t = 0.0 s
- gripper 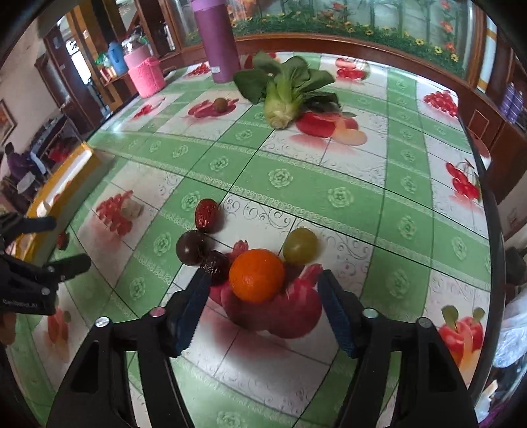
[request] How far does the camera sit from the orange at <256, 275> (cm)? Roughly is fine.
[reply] approximately 11 cm
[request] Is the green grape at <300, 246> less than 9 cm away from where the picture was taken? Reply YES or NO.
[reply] NO
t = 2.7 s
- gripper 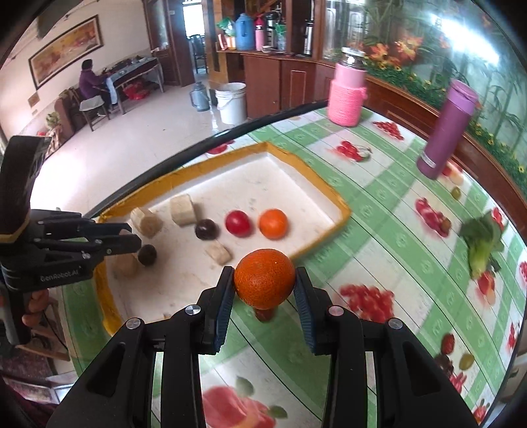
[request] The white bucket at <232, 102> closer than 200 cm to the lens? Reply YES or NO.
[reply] YES
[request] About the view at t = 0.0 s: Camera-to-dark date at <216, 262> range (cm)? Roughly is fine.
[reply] approximately 13 cm
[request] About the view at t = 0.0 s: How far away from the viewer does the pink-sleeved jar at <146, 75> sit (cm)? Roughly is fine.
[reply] approximately 34 cm
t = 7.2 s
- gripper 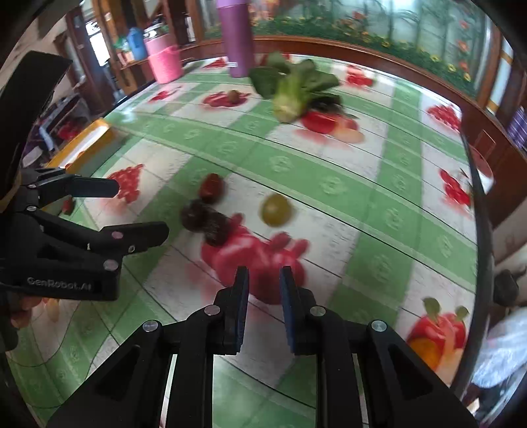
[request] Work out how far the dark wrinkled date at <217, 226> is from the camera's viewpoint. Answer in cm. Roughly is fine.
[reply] approximately 15 cm
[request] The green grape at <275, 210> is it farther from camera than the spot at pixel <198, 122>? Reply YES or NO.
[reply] NO
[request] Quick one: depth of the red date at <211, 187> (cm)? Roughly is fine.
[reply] approximately 17 cm
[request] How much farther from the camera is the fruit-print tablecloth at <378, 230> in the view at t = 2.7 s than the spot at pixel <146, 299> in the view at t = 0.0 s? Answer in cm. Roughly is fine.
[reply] 10 cm
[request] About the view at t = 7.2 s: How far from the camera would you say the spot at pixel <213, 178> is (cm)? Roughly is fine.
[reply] approximately 18 cm
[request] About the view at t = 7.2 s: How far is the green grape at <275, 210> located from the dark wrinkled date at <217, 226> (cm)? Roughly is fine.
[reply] approximately 5 cm
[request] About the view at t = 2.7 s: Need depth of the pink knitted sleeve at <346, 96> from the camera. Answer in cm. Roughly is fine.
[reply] approximately 34 cm
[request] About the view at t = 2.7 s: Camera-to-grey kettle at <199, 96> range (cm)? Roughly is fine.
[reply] approximately 193 cm
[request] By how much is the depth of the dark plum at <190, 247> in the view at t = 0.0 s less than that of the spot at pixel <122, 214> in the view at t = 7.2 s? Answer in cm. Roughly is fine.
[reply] 5 cm
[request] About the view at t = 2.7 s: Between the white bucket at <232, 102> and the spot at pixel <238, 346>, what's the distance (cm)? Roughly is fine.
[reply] approximately 189 cm
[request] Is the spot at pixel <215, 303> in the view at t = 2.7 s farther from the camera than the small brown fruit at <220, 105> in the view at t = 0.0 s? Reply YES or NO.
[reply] NO
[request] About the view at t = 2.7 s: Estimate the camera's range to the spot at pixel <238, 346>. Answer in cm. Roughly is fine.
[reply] approximately 17 cm
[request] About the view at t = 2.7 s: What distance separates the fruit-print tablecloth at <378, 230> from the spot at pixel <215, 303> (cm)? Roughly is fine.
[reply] approximately 24 cm
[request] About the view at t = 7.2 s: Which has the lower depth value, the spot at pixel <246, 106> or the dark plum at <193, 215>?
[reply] the dark plum at <193, 215>
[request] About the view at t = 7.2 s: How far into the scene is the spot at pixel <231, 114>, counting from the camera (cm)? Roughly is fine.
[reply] approximately 26 cm
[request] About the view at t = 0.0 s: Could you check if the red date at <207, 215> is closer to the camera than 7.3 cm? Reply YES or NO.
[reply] NO
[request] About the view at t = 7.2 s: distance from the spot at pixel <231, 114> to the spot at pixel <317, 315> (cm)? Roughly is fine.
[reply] approximately 28 cm
